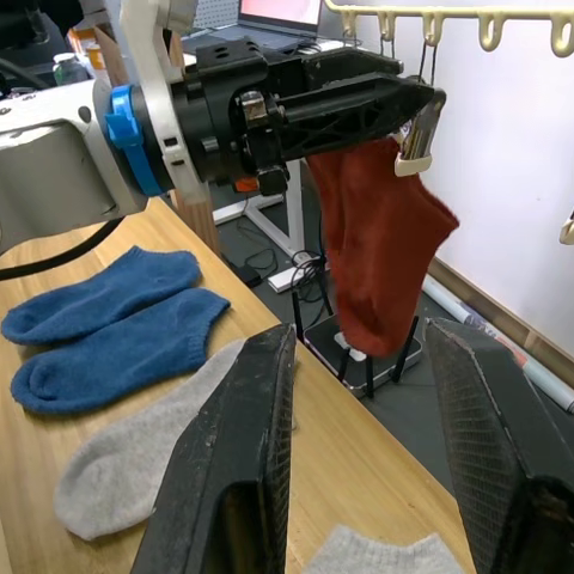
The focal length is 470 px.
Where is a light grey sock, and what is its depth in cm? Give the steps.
Position in the image: (348, 553)
Edge pixels: (319, 550), (449, 550)
Size in pixels = 449 - 319 = 130 px
True size ≈ 7.6 cm
Depth = focal length · true size / size in pixels = 470 · 7.6 / 130 = 27.5 cm
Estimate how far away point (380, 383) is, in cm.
108.5
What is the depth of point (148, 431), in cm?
33.3
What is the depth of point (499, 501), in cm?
6.4
